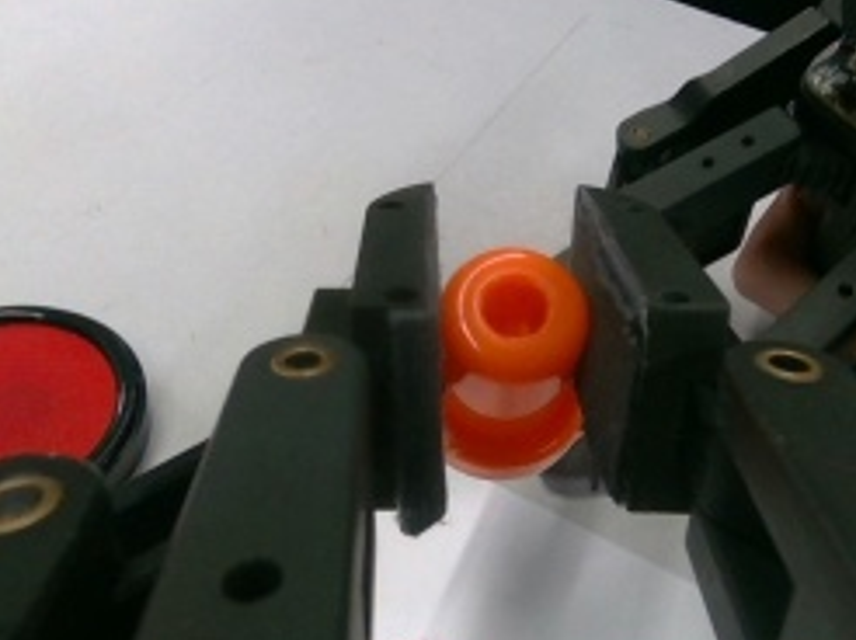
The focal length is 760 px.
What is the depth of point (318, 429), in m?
0.07
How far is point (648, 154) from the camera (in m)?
0.17
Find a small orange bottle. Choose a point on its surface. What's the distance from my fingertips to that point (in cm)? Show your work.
Where the fingertips would meet: at (486, 291), depth ≈ 10.8 cm
Small orange bottle: at (516, 314), depth ≈ 10.2 cm
Forward = object depth - fingertip depth = 10.2 - 10.8 = -0.6 cm
Right of the fingertips ≈ 0.4 cm
Down from the fingertips ≈ 0.3 cm
Distance = sqrt(forward^2 + right^2 + down^2) = sqrt((-0.6)^2 + 0.4^2 + 0.3^2) = 0.8 cm
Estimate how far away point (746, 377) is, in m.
0.07
